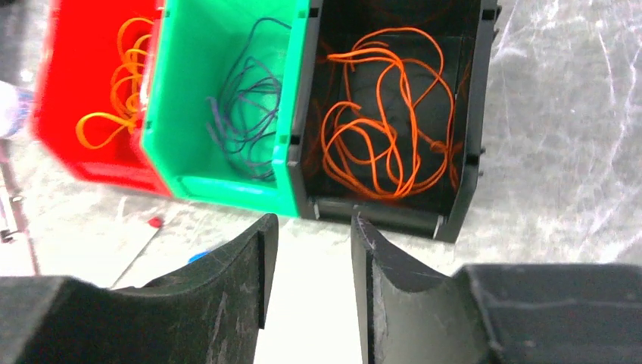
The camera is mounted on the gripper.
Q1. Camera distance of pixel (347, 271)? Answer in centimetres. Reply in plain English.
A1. Close to 28.7 centimetres.

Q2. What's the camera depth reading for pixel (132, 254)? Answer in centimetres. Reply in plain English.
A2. That's 33.7 centimetres.

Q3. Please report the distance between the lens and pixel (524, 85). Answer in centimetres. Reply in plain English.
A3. It's 26.3 centimetres away.

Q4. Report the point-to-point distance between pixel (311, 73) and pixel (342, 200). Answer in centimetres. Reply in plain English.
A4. Estimated: 9.4 centimetres.

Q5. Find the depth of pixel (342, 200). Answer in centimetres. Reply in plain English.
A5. About 24.9 centimetres from the camera.

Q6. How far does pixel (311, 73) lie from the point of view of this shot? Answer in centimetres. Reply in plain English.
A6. Looks like 22.3 centimetres.

